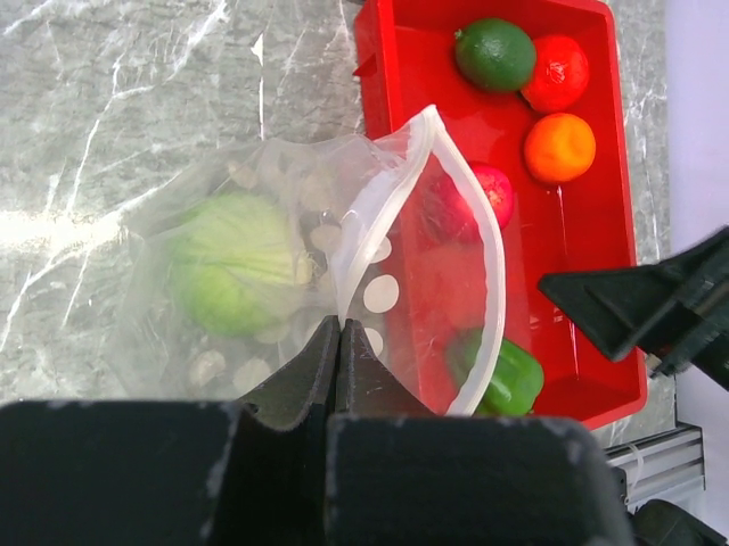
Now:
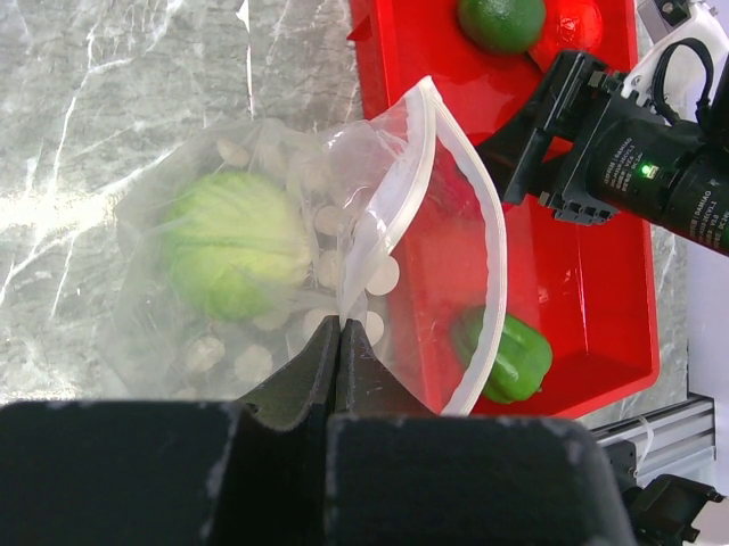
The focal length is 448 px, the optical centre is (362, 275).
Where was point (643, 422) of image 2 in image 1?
[633, 449]
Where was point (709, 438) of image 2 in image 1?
[698, 467]
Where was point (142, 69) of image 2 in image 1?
[162, 96]
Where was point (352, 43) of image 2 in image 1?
[357, 79]
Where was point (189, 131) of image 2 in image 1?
[203, 154]
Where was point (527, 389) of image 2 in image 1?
[520, 410]
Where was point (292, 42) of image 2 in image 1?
[301, 76]
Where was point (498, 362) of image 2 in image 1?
[492, 382]
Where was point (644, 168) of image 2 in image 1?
moved
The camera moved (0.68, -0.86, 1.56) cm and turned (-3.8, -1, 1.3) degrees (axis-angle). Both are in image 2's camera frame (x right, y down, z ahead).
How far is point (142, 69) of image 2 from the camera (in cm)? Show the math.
In image 1: (162, 96)
Lens distortion: small
With the camera's turn undone = (162, 96) rotated by (3.8, 1, -1.3) degrees = (161, 67)
Shift in x = 161 - 142 = 19 px
Pixels from centre = 161 - 362 = -201 px
Depth = (focal length · move right - pixels from centre · move ahead) / shift = (448 · 0.68 - (-201) · 1.56) / 19 = (304.64 - (-313.56)) / 19 = 618.2 / 19 = 32.5 cm
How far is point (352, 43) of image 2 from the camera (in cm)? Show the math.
In image 1: (357, 79)
Lens distortion: small
With the camera's turn undone = (357, 79) rotated by (3.8, 1, -1.3) degrees = (360, 43)
Shift in x = 360 - 352 = 8 px, too small to triangulate
Depth by eye ≈ 38.8 cm
